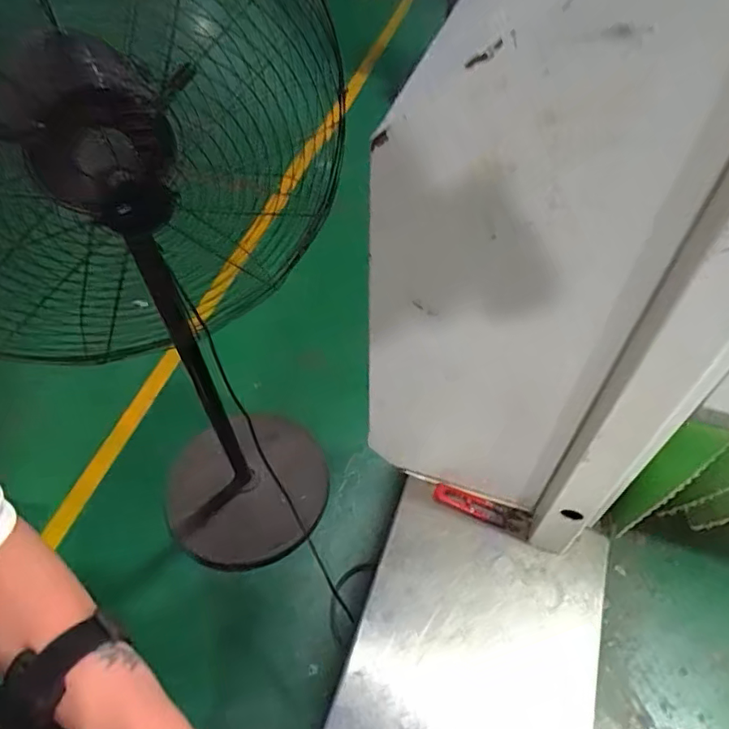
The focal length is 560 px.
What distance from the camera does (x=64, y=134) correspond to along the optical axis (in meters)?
0.551

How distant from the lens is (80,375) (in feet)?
5.028

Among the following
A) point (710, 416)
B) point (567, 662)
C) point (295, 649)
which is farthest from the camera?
point (295, 649)

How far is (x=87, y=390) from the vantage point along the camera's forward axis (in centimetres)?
155.0

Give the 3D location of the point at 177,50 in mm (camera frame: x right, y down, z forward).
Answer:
(-174, -292, 522)

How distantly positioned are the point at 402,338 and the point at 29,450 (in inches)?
56.84

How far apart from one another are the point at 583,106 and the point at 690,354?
0.157 metres

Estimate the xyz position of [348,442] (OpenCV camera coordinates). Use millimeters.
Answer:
(-46, 228, 1650)

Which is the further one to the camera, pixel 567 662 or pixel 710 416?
pixel 567 662

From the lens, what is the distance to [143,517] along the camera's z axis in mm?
1361

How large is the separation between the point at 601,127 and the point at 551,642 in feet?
1.590

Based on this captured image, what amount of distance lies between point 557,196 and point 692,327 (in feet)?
0.354

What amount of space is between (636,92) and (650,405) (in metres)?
0.203

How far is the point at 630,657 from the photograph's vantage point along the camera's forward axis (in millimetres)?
581

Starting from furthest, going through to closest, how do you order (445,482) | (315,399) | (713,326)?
(315,399) → (445,482) → (713,326)

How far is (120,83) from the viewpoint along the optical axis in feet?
1.815

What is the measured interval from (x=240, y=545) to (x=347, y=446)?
459 millimetres

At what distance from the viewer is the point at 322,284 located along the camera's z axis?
4.789 feet

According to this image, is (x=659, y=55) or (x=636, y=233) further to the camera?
(x=636, y=233)

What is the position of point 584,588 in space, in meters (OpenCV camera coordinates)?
(0.231, 0.237, 0.592)

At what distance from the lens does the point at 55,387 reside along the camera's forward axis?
1525 mm

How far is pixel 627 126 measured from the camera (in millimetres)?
295

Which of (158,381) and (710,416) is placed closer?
(710,416)
